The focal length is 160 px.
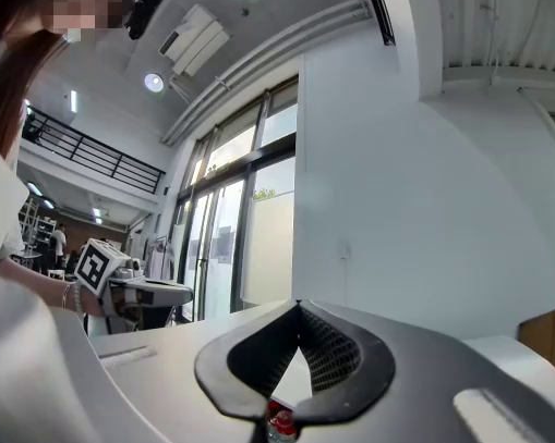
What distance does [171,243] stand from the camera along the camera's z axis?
3759mm

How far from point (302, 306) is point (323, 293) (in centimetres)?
105.0

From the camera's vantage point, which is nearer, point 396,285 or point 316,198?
point 396,285

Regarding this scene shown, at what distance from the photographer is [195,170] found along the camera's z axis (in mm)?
4284

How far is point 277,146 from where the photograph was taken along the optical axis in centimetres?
214.3

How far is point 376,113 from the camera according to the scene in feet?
3.571

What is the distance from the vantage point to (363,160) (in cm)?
107.7

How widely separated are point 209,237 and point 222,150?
6.966 ft

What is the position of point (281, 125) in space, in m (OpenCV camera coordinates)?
(0.046, -1.582, 2.481)

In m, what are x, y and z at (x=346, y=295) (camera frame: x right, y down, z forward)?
(0.421, 0.468, 0.921)

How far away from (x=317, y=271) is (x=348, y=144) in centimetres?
103.7

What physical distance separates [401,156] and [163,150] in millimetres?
6580

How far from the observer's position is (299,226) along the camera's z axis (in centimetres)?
126.9

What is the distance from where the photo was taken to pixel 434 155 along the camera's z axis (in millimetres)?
754

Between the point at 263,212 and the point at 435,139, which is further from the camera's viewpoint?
the point at 263,212

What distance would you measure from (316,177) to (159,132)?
6.037 metres

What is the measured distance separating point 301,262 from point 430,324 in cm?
90.7

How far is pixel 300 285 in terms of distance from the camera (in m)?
1.131

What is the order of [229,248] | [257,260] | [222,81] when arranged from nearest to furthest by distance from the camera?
[257,260] → [229,248] → [222,81]

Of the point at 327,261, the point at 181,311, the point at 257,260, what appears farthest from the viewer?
the point at 181,311

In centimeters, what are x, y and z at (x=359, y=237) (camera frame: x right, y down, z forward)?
(52.1, 10.7, 97.0)

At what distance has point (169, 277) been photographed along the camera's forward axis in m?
2.889
